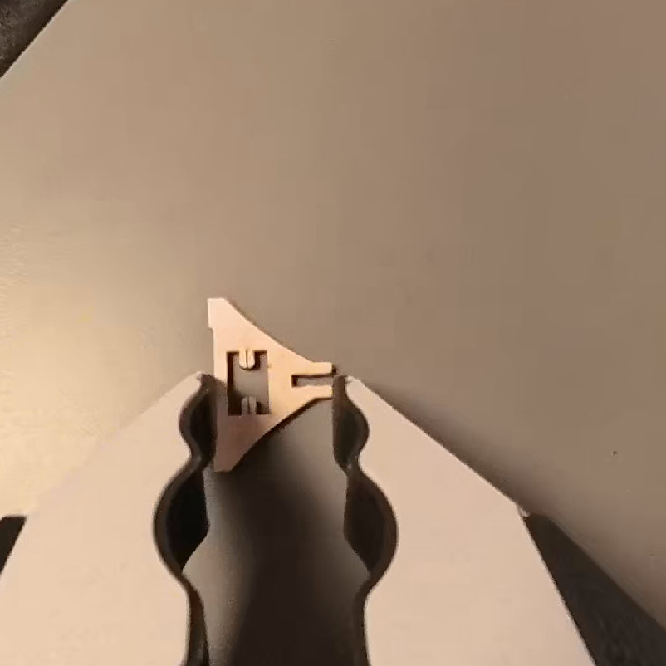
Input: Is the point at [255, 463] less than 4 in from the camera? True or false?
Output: False.
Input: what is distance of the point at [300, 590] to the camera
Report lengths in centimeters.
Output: About 14.3 cm.
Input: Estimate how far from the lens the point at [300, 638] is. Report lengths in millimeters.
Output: About 140 mm.
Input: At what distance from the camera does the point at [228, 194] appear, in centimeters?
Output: About 16.6 cm.
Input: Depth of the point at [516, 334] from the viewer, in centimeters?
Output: About 16.2 cm.
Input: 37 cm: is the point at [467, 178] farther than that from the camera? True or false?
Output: False.
